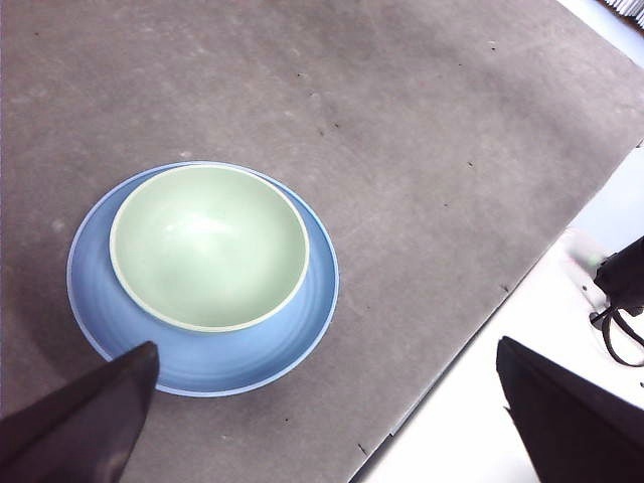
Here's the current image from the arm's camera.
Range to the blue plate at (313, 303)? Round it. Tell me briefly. The blue plate at (313, 303) sits about 37cm away.
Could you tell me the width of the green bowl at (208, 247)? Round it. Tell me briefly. Roughly 14cm.
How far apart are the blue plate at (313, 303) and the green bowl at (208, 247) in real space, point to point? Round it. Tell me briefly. Around 10cm, point to point.
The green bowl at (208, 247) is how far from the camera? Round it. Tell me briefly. It's about 38cm away.
